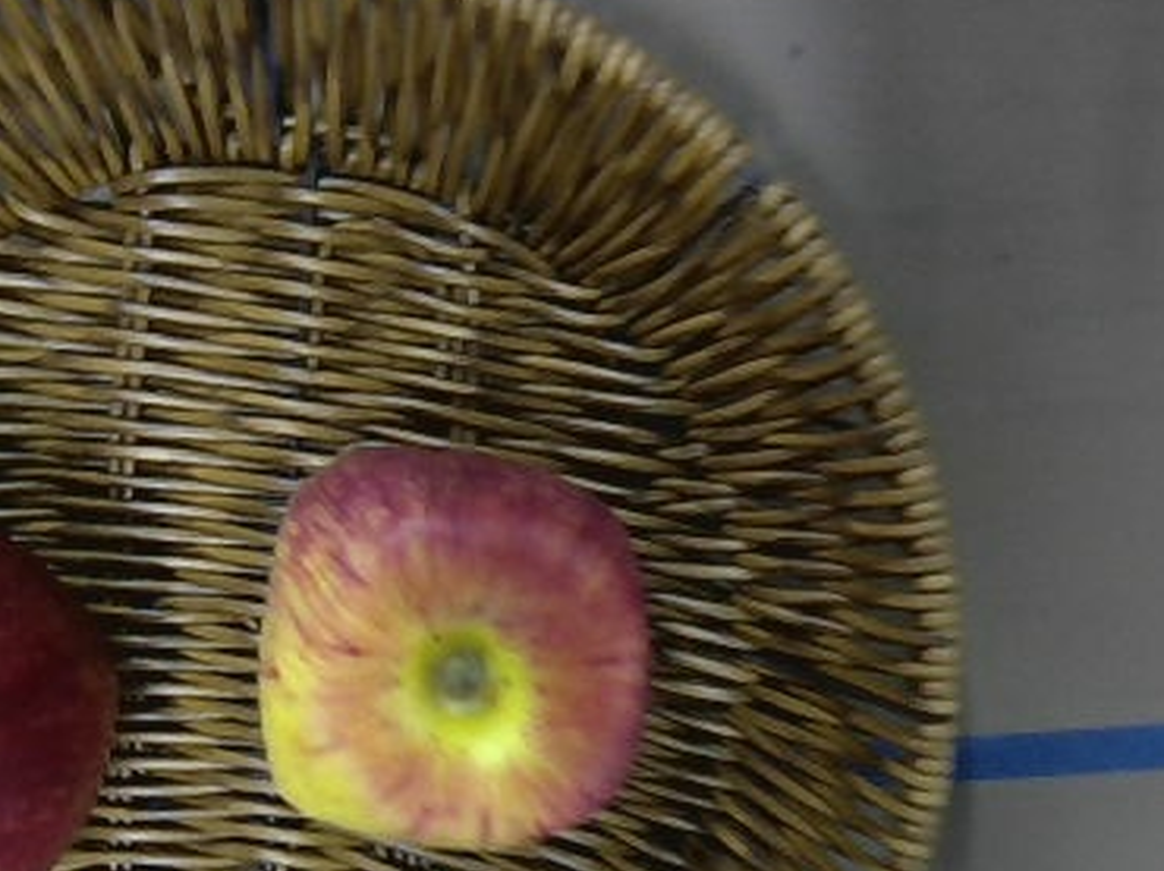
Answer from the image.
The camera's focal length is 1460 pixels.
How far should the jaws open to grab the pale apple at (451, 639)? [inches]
2.3
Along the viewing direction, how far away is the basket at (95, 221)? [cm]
27.0
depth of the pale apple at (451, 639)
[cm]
22.2
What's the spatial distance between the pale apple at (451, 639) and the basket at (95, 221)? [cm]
11.6
